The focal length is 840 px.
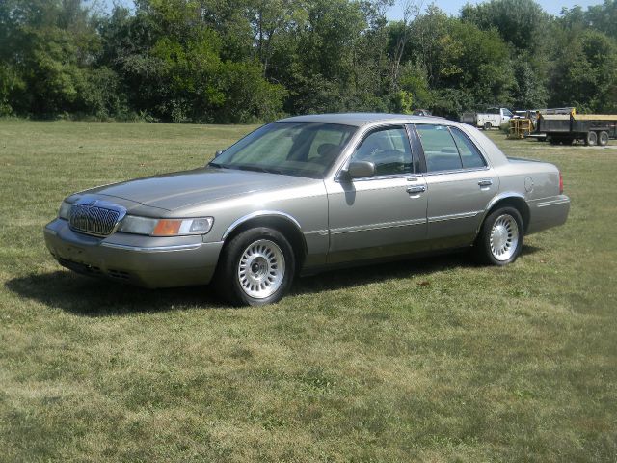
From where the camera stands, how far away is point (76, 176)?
52.2ft

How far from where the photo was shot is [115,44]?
58906 millimetres

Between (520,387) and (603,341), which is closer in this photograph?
(520,387)

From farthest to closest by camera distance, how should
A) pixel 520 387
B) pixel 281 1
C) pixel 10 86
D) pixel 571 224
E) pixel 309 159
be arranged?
pixel 281 1
pixel 10 86
pixel 571 224
pixel 309 159
pixel 520 387

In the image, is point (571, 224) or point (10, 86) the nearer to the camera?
point (571, 224)

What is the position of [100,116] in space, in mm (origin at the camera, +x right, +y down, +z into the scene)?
(-13543, -7510, 54969)

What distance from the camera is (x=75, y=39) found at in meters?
56.8

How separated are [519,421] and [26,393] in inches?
104

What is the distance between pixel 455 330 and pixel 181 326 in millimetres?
1978

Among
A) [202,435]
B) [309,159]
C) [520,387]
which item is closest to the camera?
[202,435]

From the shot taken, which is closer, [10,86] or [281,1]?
[10,86]

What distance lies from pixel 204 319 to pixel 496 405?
2.43m

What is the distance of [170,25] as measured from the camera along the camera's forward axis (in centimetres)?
6156

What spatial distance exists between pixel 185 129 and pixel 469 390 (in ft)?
133

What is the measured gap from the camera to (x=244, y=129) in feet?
157

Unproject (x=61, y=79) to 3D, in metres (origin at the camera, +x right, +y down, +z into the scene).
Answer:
(-15.84, -9.73, 54.03)

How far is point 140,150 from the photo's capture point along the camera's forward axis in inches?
960

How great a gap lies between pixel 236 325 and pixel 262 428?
6.34 feet

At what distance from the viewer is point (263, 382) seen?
193 inches

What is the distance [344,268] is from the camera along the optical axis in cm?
743

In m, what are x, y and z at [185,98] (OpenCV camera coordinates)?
(-8.57, -9.24, 58.78)

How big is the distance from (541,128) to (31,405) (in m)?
31.6

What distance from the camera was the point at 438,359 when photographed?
5.43m
